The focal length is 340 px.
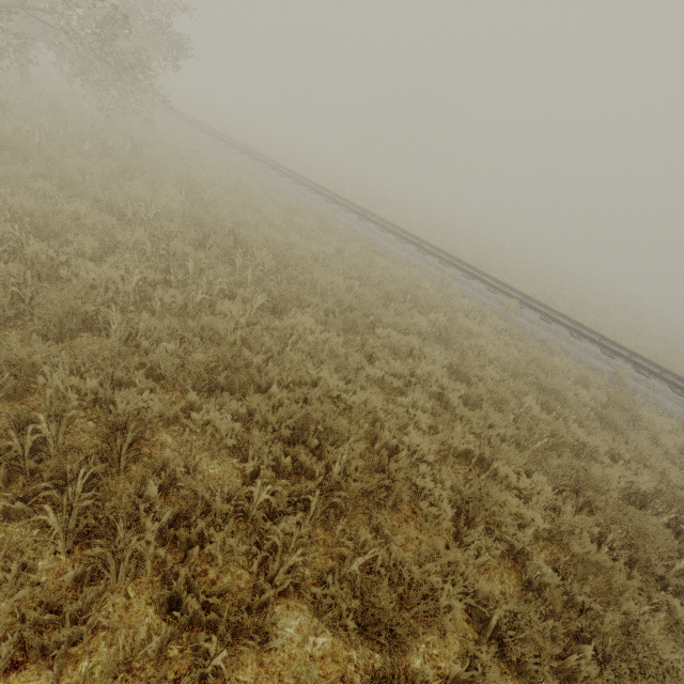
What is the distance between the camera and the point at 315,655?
270 cm

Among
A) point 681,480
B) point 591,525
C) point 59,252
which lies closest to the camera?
point 591,525

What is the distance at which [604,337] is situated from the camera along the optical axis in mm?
12969

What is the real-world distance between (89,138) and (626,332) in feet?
84.8

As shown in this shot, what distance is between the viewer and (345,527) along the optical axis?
12.1 ft

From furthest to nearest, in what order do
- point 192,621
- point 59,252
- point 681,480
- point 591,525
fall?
point 681,480 → point 59,252 → point 591,525 → point 192,621

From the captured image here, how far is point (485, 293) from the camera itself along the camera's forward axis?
12.8 metres

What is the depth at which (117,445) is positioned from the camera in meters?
3.07

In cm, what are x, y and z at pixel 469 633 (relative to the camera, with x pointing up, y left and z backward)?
(-278, -122, -326)

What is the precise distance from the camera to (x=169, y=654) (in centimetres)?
240

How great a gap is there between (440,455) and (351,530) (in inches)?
88.3

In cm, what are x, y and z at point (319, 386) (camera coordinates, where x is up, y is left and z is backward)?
(-63, 33, -487)

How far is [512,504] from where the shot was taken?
430 cm

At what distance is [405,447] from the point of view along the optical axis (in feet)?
15.4

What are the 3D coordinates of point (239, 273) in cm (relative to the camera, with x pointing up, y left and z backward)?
(147, 218, -731)

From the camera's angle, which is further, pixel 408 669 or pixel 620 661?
pixel 620 661

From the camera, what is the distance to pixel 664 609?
13.5 feet

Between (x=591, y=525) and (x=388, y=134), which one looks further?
(x=388, y=134)

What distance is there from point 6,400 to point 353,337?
5.01 m

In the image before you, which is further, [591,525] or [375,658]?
[591,525]
